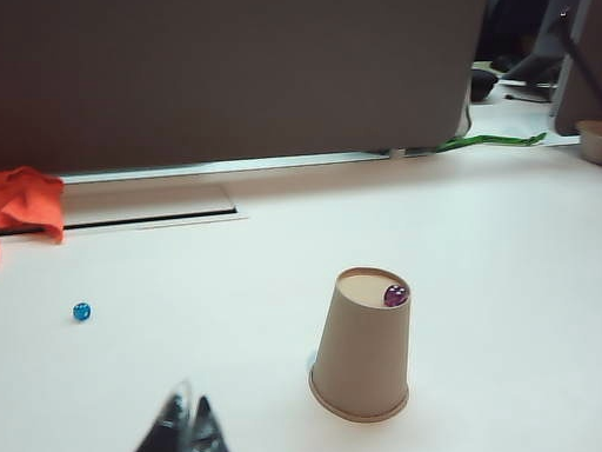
Q: How long is the paper cup at (361, 347) please?
(A) 11.1 centimetres (B) 22.2 centimetres
A: A
Q: Teleop here, how wide is the paper cup at (361, 347) so I can set the jaws?
(A) 22.3 centimetres (B) 6.3 centimetres (C) 14.6 centimetres (D) 9.6 centimetres
A: B
Q: Can you estimate how far the purple die at (394, 294) is from the paper cup at (361, 347)?
(A) 4.4 centimetres (B) 2.3 centimetres
A: A
Q: Find the depth of the purple die at (394, 294).
(A) 8.7 centimetres (B) 4.2 centimetres (C) 17.9 centimetres (D) 36.8 centimetres
A: D
